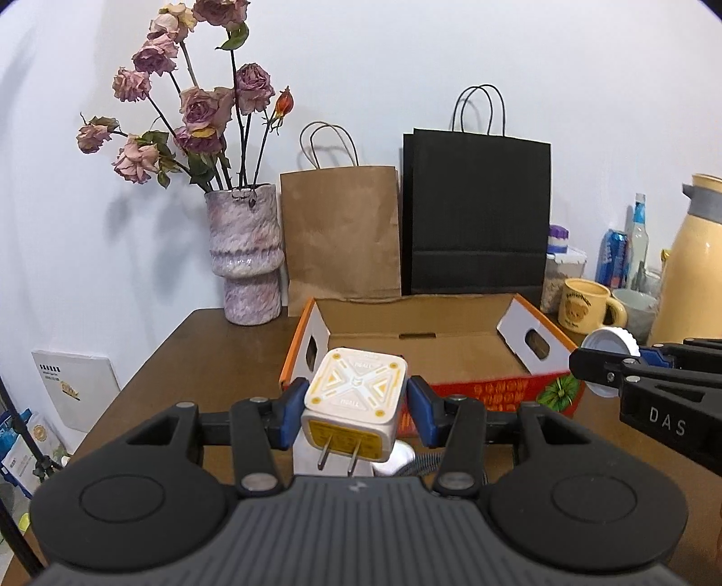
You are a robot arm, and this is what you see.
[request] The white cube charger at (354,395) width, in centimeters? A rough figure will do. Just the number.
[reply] 4
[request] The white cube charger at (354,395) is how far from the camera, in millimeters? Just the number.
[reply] 135
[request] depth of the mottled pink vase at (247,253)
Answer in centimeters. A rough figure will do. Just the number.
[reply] 53
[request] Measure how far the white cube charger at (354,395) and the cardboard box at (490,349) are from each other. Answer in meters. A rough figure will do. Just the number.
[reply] 0.42
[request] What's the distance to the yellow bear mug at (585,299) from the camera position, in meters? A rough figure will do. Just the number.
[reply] 0.50
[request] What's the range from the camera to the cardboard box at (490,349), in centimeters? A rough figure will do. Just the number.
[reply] 50
